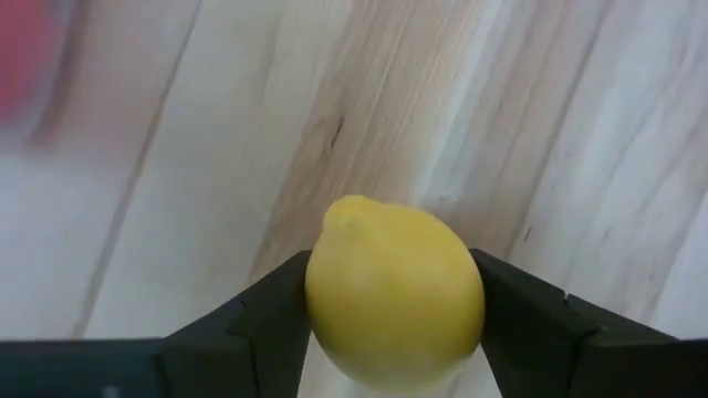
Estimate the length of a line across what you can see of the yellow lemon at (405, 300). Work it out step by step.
Physical size ≈ 4.2 cm
Opposite edges: (306, 276), (482, 320)
Size in pixels = √((482 − 306)² + (320 − 276)²) = 181 px
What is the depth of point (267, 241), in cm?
11.5
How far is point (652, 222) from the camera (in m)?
0.12
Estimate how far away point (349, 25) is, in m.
0.11
